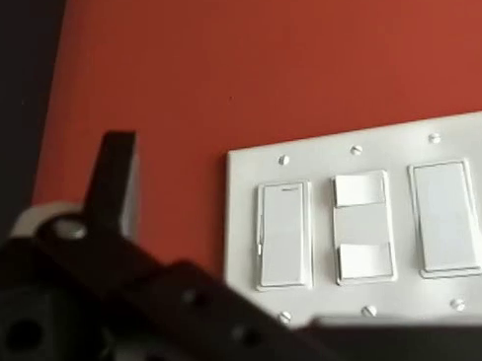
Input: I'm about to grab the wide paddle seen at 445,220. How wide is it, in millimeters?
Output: roughly 29mm
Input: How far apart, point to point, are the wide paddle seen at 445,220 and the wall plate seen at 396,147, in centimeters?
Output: roughly 5.2cm
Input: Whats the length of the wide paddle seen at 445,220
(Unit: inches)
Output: roughly 2.4in
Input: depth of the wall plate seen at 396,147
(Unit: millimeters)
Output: roughly 421mm
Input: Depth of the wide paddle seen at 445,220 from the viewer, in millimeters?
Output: roughly 387mm
